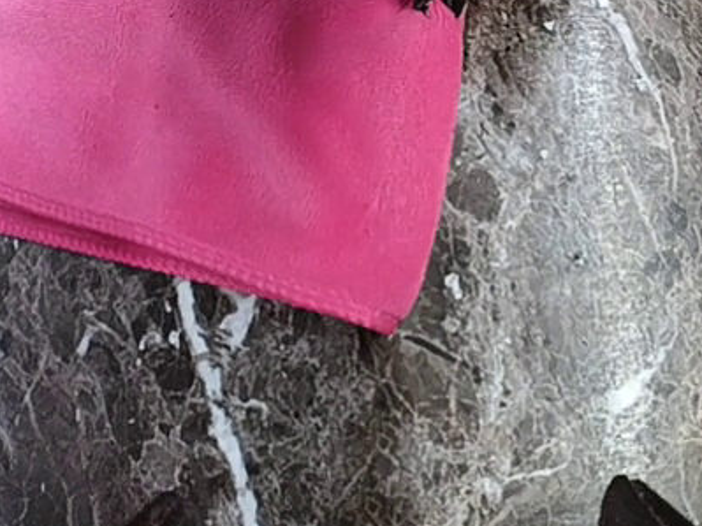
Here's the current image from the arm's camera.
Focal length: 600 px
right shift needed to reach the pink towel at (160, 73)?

No.

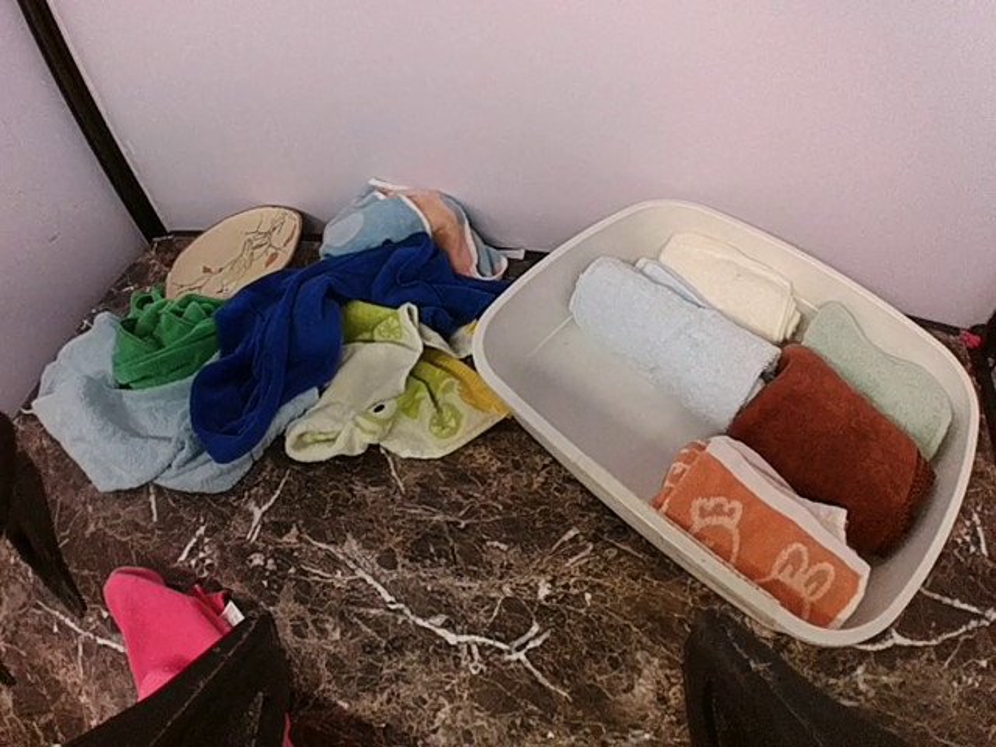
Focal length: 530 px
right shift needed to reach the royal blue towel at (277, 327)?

No.

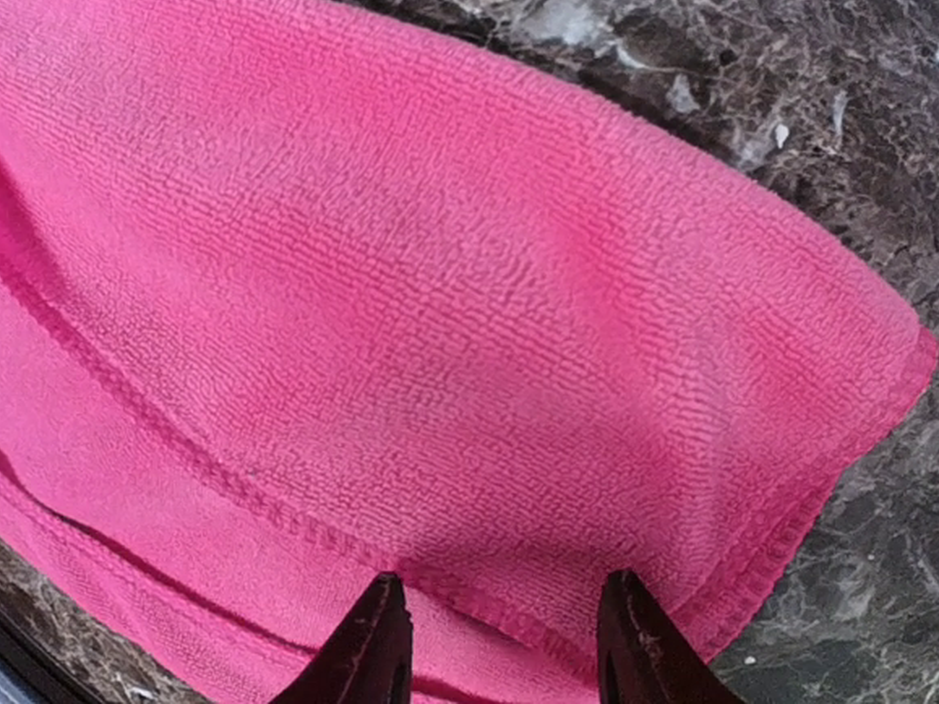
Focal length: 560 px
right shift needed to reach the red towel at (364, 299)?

No.

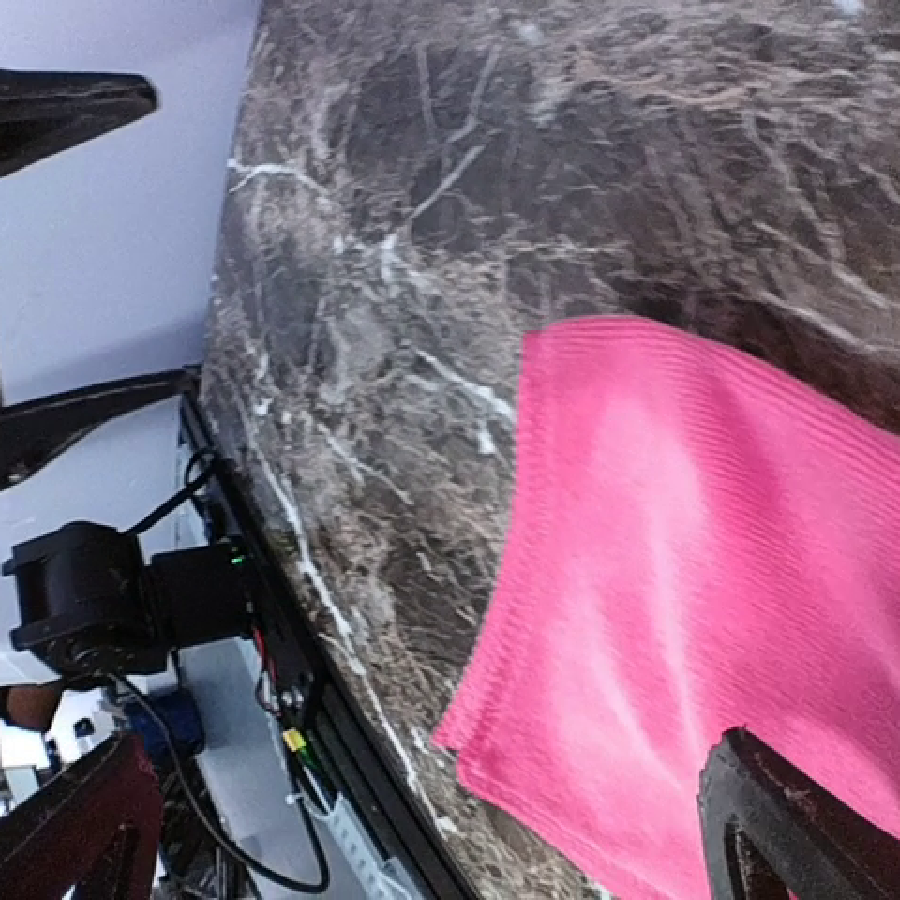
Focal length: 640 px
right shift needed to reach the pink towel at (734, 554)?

Yes.

